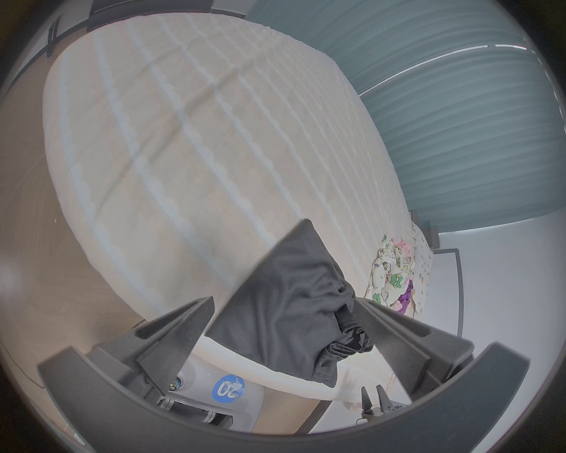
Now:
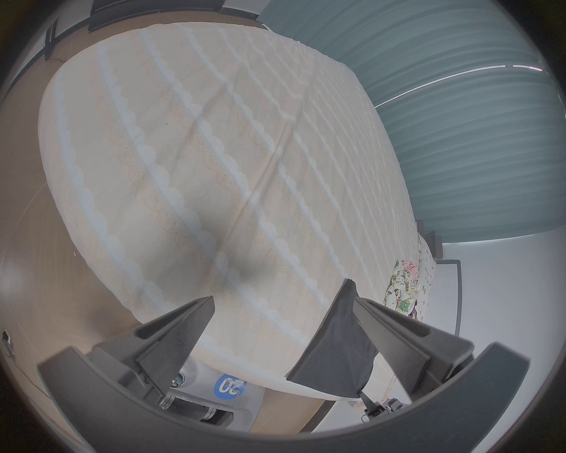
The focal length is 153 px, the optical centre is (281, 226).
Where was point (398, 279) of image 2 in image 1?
[387, 253]
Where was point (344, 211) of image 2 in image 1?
[300, 149]
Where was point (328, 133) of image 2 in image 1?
[285, 86]
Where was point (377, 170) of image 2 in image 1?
[353, 136]
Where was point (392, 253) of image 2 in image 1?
[378, 224]
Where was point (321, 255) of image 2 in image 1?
[262, 179]
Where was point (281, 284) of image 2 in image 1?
[198, 192]
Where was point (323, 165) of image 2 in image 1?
[272, 105]
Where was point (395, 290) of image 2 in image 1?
[384, 263]
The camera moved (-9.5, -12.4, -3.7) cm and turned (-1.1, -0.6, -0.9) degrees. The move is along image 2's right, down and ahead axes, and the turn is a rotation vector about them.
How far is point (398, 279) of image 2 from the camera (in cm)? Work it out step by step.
Match in image 1: (387, 253)
Lens distortion: too large to triangulate
Depth by eye: about 50.3 cm
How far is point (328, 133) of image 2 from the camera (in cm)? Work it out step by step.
Match in image 1: (285, 86)
Lens distortion: too large to triangulate
Depth by eye: about 32.0 cm
